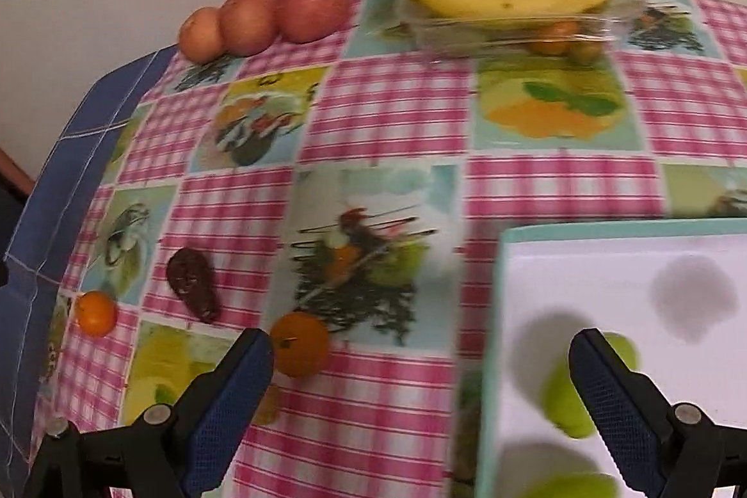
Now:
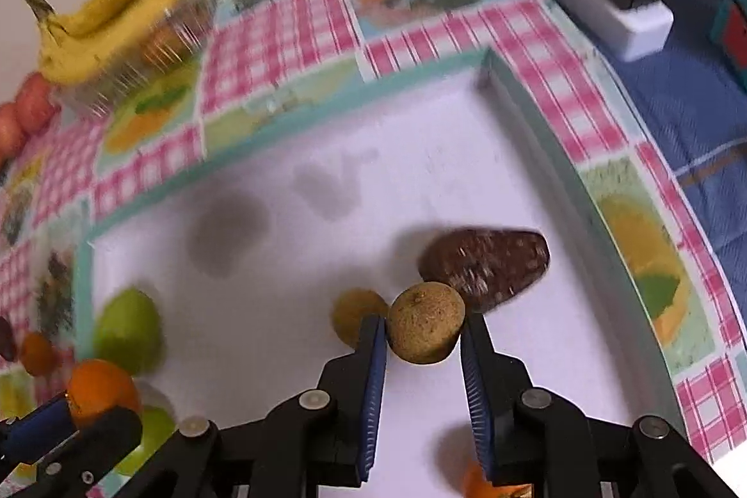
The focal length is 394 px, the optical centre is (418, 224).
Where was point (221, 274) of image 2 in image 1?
[692, 340]
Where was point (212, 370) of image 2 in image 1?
hidden
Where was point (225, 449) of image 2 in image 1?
on the gripper
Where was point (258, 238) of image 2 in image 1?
[730, 315]
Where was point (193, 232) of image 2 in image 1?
[660, 283]
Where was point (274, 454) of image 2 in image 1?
on the gripper
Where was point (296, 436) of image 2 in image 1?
on the gripper
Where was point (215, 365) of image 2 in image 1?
hidden
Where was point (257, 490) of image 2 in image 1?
on the gripper
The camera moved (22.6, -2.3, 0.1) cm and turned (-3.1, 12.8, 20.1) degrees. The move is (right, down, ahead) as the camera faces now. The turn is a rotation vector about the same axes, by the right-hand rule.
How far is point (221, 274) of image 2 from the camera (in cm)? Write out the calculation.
In image 1: (692, 340)
Lens distortion: too large to triangulate
Depth ≈ 19.7 cm
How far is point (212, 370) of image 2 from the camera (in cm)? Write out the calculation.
In image 1: hidden, so can't triangulate
Depth ≈ 17.8 cm
